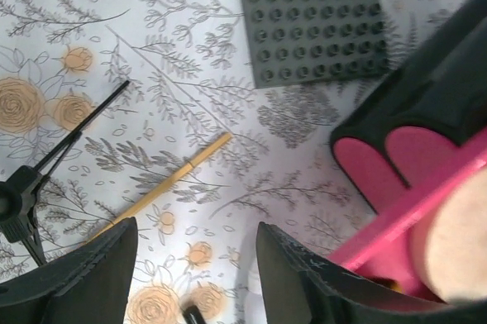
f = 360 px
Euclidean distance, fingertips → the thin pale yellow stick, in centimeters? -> 14.1
